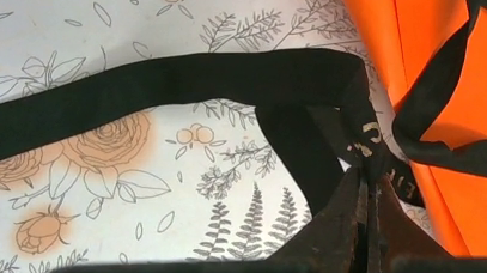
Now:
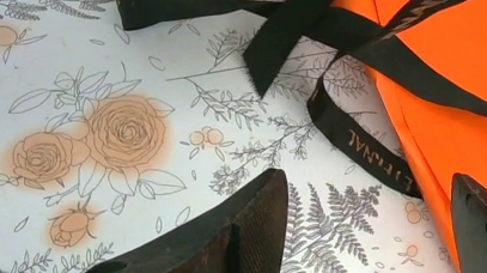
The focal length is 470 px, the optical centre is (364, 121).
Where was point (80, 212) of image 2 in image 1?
[51, 216]
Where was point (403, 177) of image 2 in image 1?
[406, 184]
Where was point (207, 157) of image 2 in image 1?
[195, 157]
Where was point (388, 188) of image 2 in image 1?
hidden
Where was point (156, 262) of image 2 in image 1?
on the gripper
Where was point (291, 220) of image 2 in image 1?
[283, 227]
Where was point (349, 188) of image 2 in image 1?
hidden
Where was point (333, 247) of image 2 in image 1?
hidden
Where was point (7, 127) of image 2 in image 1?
out of view
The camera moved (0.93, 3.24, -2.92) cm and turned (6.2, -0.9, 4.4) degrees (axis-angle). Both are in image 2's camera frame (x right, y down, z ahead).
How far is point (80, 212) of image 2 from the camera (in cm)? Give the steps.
Same point in image 1: (51, 216)
Lens distortion: small
Corrected for the turn = (51, 216) rotated by (-6.2, 0.9, -4.4) degrees = (62, 293)
Disparity in y = 293 - 212 = 81 px
Pixels from centre = 293 - 121 = 172 px
Depth = (focal length · move down - pixels from centre · move ahead) / disparity = (470 · 3.24 - 172 · (-2.92)) / 81 = (1522.8 - (-502.24)) / 81 = 2025.04 / 81 = 25.0 cm
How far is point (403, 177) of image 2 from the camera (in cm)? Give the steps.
Same point in image 1: (406, 184)
Lens distortion: small
Corrected for the turn = (406, 184) rotated by (-6.2, 0.9, -4.4) degrees = (421, 233)
Disparity in y = 233 - 177 = 56 px
Pixels from centre = 233 - 121 = 112 px
Depth = (focal length · move down - pixels from centre · move ahead) / disparity = (470 · 3.24 - 112 · (-2.92)) / 56 = (1522.8 - (-327.04)) / 56 = 1849.84 / 56 = 33.0 cm
